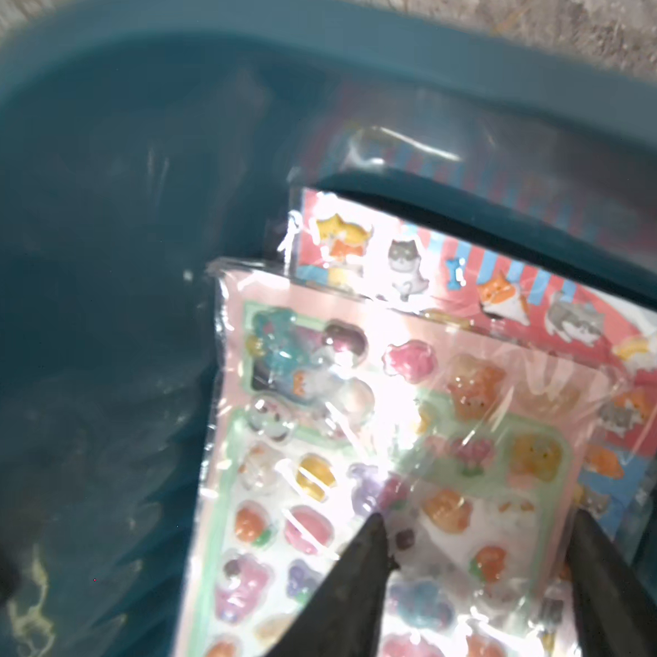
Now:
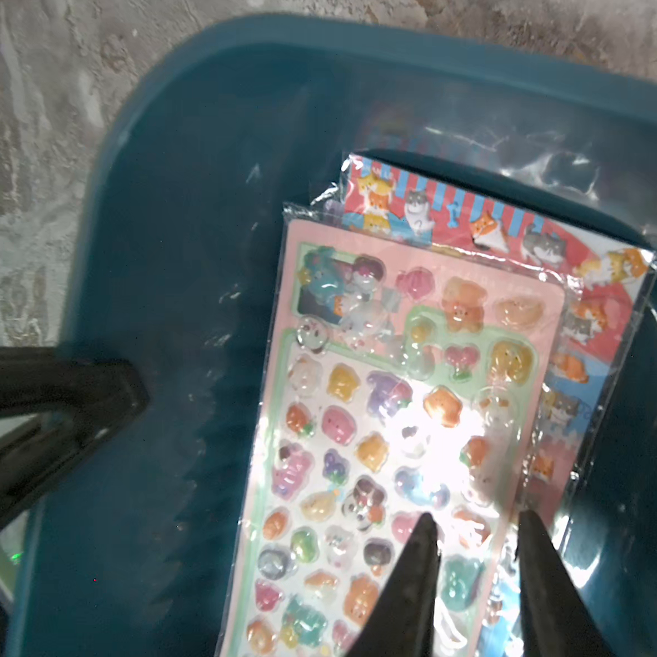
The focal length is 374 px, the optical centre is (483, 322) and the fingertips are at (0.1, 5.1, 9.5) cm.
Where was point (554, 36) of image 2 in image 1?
[655, 49]
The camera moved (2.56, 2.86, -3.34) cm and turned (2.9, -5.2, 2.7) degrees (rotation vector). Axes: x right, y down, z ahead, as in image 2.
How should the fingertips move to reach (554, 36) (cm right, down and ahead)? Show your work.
Match in image 1: (655, 49)
Lens distortion: small
With the camera's turn undone = (655, 49) rotated by (-2.9, 5.2, -2.7) degrees = (678, 57)
Parallax in x = 678 - 554 = 124 px
Pixels from centre = 678 - 483 = 195 px
Depth = (focal length · move right - pixels from centre · move ahead) / parallax = (374 · 2.56 - 195 · (-3.34)) / 124 = (957.44 - (-651.3)) / 124 = 1608.74 / 124 = 13.0 cm
Right of the camera ≈ 2.5 cm
Down from the camera ≈ -9.3 cm
Offset = (right, down, depth) - fingertips = (2.5, -9.3, 13.0) - (0.1, 5.1, 9.5) = (2.4, -14.4, 3.5) cm
Would the fingertips close on that exact spot? no
